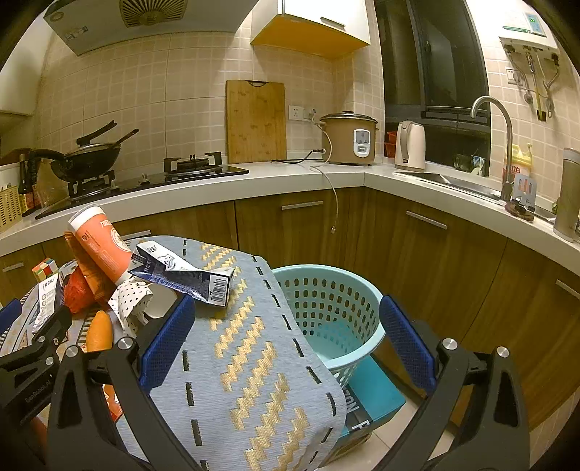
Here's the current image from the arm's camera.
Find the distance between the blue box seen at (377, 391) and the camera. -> ~40.0 cm
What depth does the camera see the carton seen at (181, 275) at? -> ~23.5 cm
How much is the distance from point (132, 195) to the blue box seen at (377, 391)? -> ~74.1 cm
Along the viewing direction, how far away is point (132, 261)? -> ~21.5 cm
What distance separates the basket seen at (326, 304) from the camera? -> ~48.7 cm
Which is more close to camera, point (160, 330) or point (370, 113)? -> point (160, 330)
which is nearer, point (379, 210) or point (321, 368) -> point (321, 368)
